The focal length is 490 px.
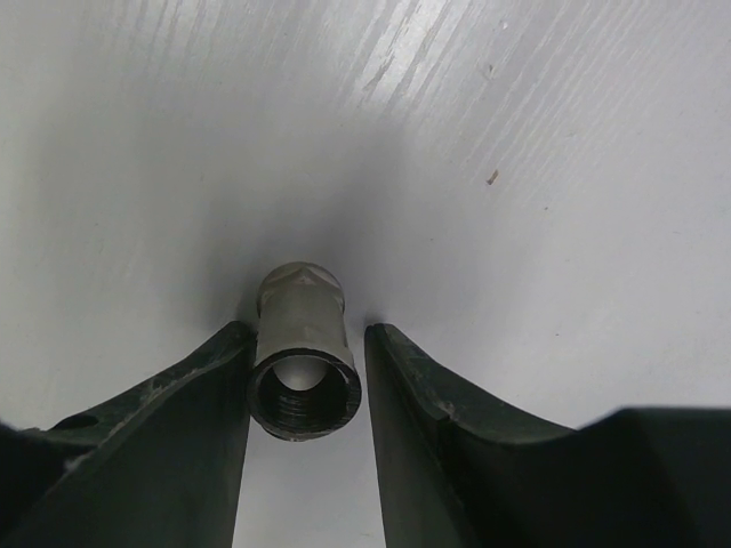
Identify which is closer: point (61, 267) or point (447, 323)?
point (61, 267)

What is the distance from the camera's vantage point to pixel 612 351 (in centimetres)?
16.6

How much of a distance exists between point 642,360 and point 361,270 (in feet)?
0.328

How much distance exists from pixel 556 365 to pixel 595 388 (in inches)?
0.74

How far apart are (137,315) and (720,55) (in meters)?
0.169

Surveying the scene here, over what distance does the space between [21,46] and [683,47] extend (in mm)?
159

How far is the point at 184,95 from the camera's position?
4.55 inches

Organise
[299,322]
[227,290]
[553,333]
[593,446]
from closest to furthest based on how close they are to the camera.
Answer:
[593,446] → [299,322] → [227,290] → [553,333]

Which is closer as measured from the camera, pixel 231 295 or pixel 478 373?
pixel 231 295

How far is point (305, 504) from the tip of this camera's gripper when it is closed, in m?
0.074

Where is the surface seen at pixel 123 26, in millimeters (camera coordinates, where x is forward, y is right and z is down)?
(108, -56, -57)

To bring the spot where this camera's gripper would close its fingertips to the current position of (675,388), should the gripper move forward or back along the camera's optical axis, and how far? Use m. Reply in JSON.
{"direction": "forward", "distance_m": 0.029}

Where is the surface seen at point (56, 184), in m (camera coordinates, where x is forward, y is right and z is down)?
(0.120, -0.080, -0.023)

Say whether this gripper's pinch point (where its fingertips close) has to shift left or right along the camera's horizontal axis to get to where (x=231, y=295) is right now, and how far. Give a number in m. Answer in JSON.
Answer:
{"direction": "left", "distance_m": 0.022}

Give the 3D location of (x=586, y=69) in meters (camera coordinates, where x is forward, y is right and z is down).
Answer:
(0.127, 0.054, -0.051)

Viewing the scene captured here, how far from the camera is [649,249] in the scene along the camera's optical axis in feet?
0.497

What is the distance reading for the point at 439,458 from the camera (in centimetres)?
6.6

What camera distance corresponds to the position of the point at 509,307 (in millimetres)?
154

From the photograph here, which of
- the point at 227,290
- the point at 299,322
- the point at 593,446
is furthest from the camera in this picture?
the point at 227,290

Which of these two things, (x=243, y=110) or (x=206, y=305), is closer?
(x=243, y=110)

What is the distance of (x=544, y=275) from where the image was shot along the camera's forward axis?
0.151m

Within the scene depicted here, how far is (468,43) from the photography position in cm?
12.0

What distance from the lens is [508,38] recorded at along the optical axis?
121 mm

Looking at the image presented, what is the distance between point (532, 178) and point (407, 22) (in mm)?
53

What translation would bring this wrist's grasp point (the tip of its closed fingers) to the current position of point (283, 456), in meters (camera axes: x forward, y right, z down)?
(0.020, -0.011, 0.045)

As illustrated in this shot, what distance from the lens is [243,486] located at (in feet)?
0.564

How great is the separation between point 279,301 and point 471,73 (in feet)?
0.243
